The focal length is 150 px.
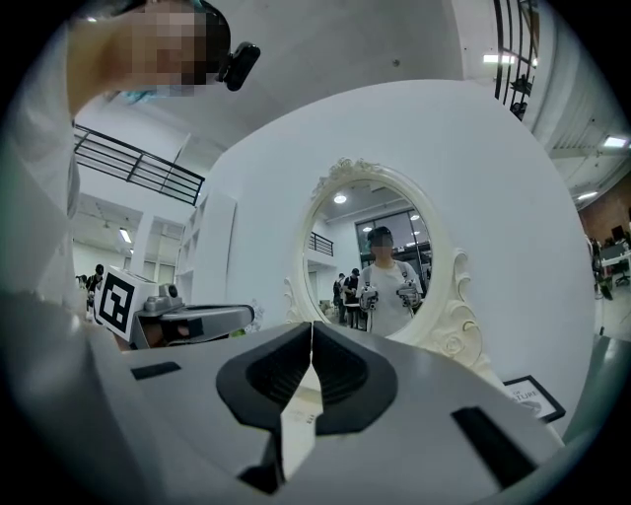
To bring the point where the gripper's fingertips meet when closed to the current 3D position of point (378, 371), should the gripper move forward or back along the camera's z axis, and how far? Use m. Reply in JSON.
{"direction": "back", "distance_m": 0.057}

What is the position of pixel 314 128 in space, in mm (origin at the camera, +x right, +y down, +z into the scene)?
(-21, -752, 784)

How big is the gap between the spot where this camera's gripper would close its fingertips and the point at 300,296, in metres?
0.462

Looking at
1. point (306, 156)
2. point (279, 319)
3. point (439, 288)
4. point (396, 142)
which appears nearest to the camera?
point (439, 288)

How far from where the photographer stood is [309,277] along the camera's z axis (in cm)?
59.4

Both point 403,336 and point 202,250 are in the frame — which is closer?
point 403,336

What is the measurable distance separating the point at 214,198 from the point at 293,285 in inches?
39.38

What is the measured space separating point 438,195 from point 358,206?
27.7 centimetres

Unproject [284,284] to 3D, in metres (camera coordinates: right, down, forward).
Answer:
(-0.144, 0.156, 0.635)

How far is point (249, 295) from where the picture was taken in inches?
30.00

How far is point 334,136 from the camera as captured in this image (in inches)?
25.97

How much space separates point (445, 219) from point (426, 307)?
0.800 feet

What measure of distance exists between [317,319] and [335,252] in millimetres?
260

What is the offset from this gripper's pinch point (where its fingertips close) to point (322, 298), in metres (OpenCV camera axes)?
(0.028, 0.136, 0.449)

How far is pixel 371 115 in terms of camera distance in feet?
1.857

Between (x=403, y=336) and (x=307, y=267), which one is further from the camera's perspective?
(x=307, y=267)

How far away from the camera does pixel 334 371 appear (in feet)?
0.248

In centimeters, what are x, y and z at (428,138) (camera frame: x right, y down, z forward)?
(41.7, -41.6, 40.5)

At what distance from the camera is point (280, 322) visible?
603 millimetres

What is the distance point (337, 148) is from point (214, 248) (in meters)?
1.020

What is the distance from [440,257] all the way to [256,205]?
0.972 meters

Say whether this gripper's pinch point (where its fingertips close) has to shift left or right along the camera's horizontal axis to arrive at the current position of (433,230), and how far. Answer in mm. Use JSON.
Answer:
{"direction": "right", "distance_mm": 334}

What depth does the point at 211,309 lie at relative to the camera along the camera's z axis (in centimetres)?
14.5

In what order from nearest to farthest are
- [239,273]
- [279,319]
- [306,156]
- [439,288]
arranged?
1. [439,288]
2. [279,319]
3. [306,156]
4. [239,273]

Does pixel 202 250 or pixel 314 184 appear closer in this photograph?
pixel 314 184

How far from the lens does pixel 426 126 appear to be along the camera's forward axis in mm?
416

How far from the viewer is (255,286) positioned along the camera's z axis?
748mm
